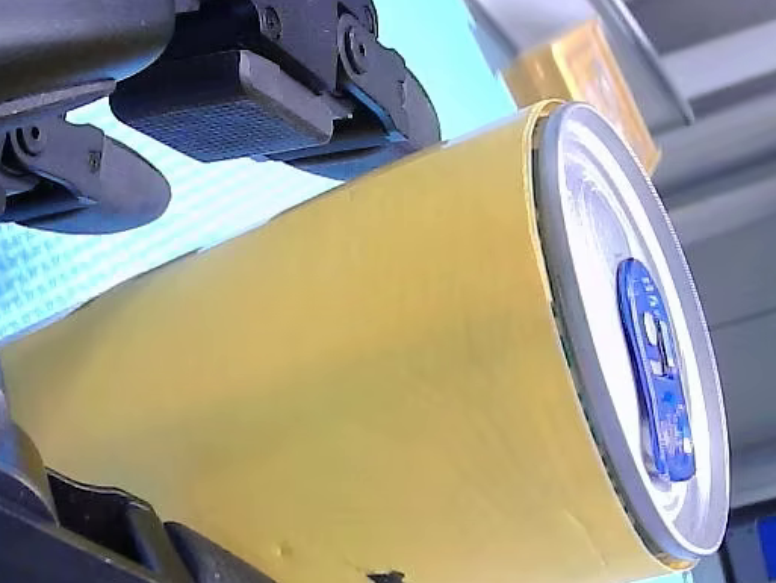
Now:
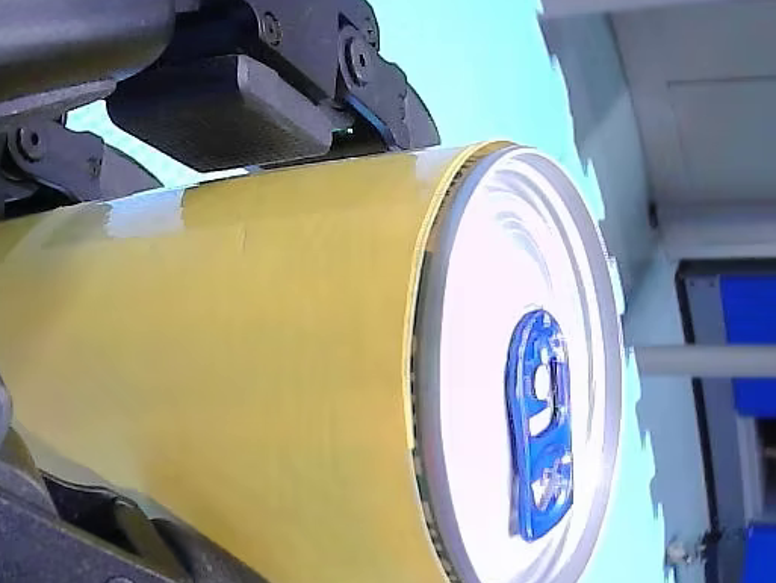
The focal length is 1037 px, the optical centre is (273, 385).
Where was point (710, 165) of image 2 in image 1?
[738, 410]
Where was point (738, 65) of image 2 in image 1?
[758, 300]
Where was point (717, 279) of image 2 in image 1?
[755, 523]
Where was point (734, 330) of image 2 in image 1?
[775, 570]
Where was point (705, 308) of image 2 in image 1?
[745, 554]
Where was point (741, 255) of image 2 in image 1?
out of view
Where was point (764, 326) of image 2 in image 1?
out of view
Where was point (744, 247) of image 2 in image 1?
out of view
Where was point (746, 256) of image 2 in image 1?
out of view
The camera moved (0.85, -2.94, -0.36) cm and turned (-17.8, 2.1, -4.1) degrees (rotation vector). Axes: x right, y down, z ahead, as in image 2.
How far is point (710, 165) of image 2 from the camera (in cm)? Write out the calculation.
Same point in image 1: (738, 410)
Lens distortion: too large to triangulate
Estimated depth ~ 233.2 cm
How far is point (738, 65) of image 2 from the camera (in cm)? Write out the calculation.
Same point in image 1: (758, 300)
Lens distortion: too large to triangulate
Estimated depth ~ 212.6 cm
